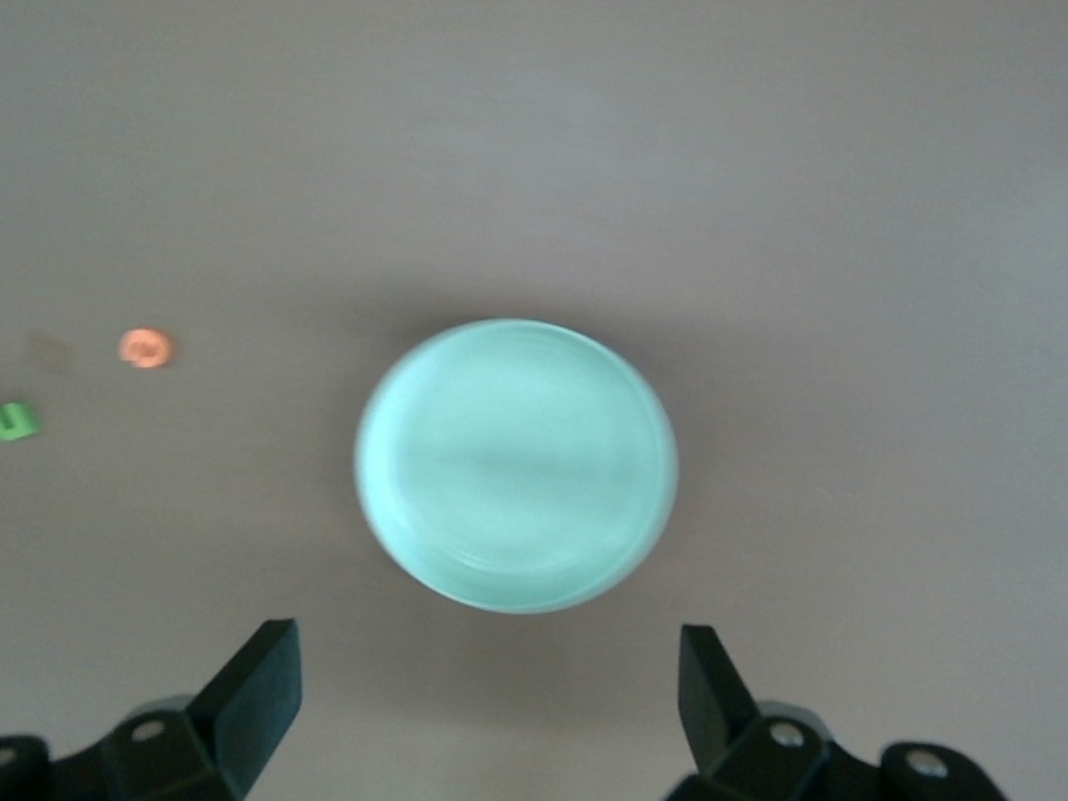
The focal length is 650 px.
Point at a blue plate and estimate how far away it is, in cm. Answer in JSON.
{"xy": [518, 446], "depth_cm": 42.9}
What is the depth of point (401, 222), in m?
0.398
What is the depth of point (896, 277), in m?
0.403
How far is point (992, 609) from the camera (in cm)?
45.8
